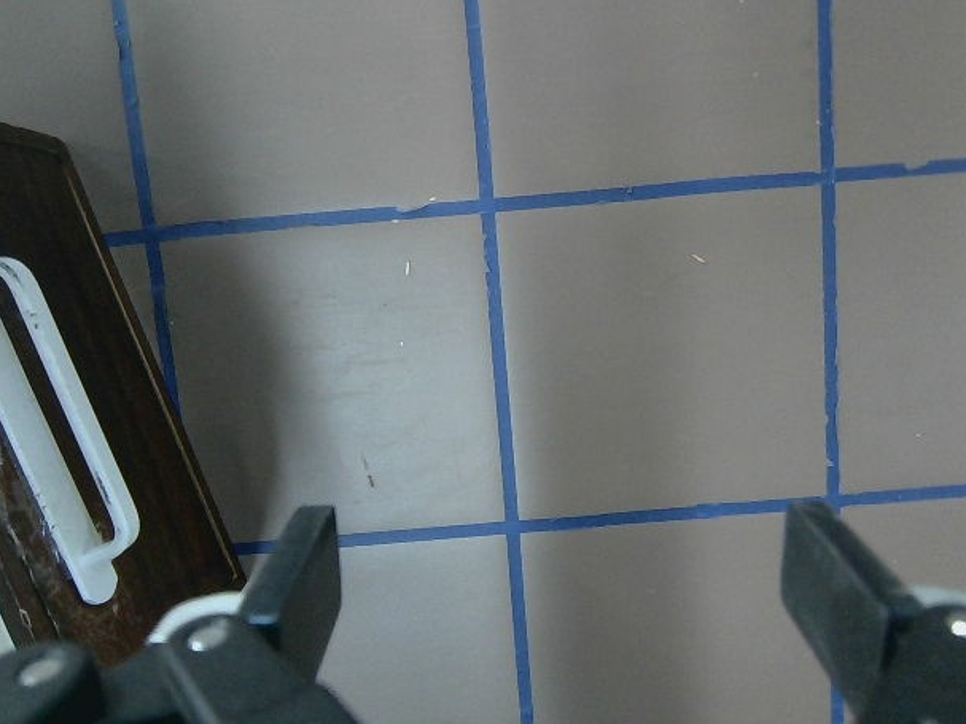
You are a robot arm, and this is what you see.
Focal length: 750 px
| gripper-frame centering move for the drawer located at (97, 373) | 27.1 centimeters to the left, 4.4 centimeters down |
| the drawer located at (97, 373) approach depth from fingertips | 29.2 centimeters |
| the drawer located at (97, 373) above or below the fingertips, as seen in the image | above |
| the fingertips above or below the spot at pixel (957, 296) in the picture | below |
